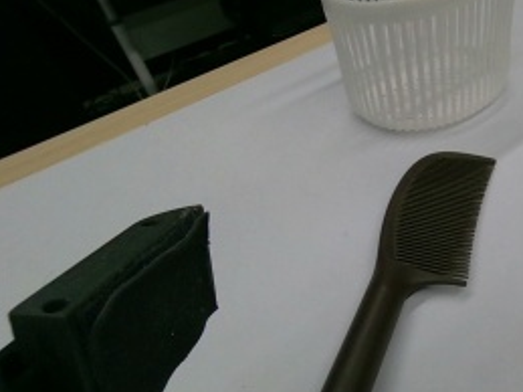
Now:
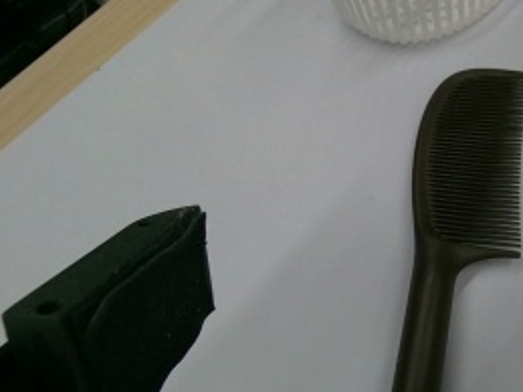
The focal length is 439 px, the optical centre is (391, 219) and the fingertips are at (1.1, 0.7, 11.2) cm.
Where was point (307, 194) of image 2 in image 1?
[291, 226]
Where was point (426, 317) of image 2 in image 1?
[373, 321]
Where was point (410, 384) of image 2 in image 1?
[345, 379]
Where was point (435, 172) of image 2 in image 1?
[403, 215]
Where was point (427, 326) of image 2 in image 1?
[371, 329]
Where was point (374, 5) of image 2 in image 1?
[380, 104]
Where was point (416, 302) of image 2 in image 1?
[366, 308]
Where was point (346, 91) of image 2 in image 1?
[343, 158]
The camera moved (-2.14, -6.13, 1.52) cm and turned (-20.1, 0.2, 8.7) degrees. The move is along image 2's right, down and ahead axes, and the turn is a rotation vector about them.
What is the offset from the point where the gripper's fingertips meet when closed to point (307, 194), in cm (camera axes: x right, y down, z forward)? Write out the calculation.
Match in image 1: (291, 226)
Lens distortion: small
Without the rotation = (291, 226) rotated by (20.1, -0.2, -8.7) degrees = (274, 83)
Disparity in y = 83 - 194 = -111 px
Pixels from centre = 83 - 219 = -136 px
Depth = (focal length * move down - pixels from centre * move ahead) / disparity = (439 * (-6.13) - (-136) * 1.52) / (-111) = (-2691.07 - (-206.72)) / (-111) = -2484.35 / (-111) = 22.4 cm
Right of the camera = (x - centre x) * depth / focal length = (307 - 391) * 22.4 / 439 = -4.3 cm
Down from the camera = (y - centre y) * depth / focal length = (194 - 219) * 22.4 / 439 = -1.3 cm
From the fingertips = (right, down, depth) - fingertips = (-4.3, -1.3, 22.4) - (1.1, 0.7, 11.2) = (-5.4, -2.0, 11.2) cm
Between the fingers? no
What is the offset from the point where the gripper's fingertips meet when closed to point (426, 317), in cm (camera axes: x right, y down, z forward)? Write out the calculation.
Match in image 1: (373, 321)
Lens distortion: small
Without the rotation = (373, 321) rotated by (20.1, -0.2, -8.7) degrees = (376, 167)
Disparity in y = 167 - 317 = -150 px
Pixels from centre = 167 - 219 = -52 px
Depth = (focal length * move down - pixels from centre * move ahead) / disparity = (439 * (-6.13) - (-52) * 1.52) / (-150) = (-2691.07 - (-79.04)) / (-150) = -2612.03 / (-150) = 17.4 cm
Right of the camera = (x - centre x) * depth / focal length = (426 - 391) * 17.4 / 439 = 1.4 cm
Down from the camera = (y - centre y) * depth / focal length = (317 - 219) * 17.4 / 439 = 3.9 cm
From the fingertips = (right, down, depth) - fingertips = (1.4, 3.9, 17.4) - (1.1, 0.7, 11.2) = (0.3, 3.2, 6.2) cm
Between the fingers? no
